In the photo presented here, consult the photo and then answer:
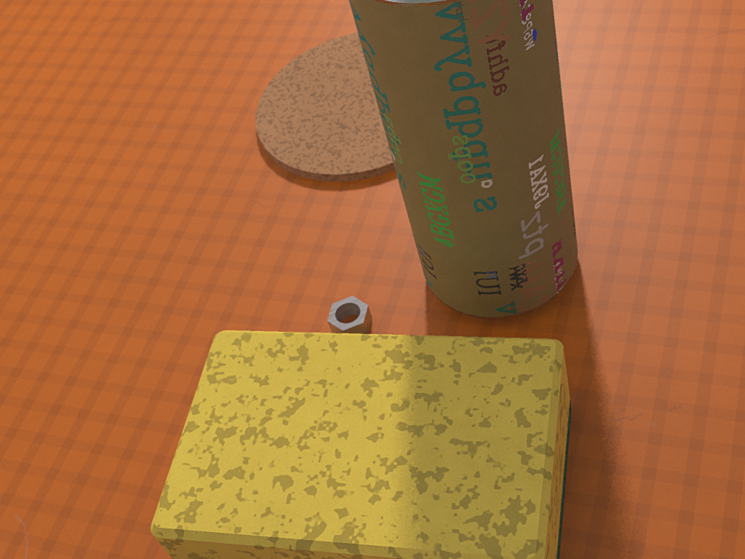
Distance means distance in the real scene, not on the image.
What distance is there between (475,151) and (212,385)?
10.4 centimetres

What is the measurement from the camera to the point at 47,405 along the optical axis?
0.373 metres

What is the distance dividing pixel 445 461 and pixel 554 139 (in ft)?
0.318

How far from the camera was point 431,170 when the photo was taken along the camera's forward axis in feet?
0.995

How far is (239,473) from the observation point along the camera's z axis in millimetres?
296

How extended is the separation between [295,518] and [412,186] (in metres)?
0.102

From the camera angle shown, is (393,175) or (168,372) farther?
(393,175)

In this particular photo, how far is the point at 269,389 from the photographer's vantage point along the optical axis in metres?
0.312

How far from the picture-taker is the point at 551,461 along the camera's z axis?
28.0cm

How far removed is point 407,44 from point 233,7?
257 mm

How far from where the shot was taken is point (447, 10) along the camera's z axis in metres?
0.258

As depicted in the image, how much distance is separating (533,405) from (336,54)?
0.726 feet

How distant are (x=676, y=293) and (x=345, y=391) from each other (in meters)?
0.117

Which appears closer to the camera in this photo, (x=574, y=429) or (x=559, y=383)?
(x=559, y=383)

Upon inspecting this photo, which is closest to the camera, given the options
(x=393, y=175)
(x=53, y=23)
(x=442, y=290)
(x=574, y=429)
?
(x=574, y=429)

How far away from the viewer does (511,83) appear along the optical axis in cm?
27.9

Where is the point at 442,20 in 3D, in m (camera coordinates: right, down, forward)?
(0.017, -0.063, 0.260)

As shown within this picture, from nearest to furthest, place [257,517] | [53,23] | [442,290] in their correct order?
1. [257,517]
2. [442,290]
3. [53,23]

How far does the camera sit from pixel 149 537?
0.330 metres

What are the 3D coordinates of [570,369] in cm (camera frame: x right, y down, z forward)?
(6.2, 2.8, 33.7)

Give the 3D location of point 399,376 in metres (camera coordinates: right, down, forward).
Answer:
(0.008, 0.028, 0.305)

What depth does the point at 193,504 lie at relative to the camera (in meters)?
0.293
